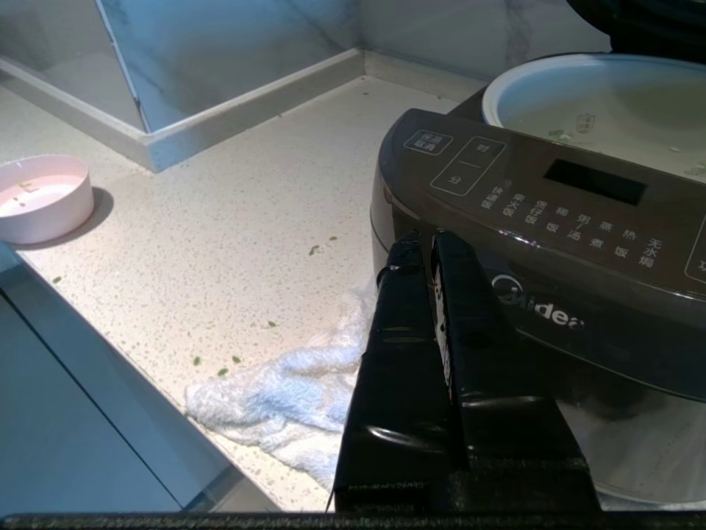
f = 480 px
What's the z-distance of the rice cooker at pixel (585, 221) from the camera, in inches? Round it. About 7 in
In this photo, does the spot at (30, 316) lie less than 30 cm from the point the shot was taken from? No
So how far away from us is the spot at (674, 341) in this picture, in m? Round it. About 0.16 m
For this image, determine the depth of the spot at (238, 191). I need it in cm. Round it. About 58 cm
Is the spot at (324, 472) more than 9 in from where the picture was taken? Yes
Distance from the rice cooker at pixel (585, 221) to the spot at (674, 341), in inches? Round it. About 2 in
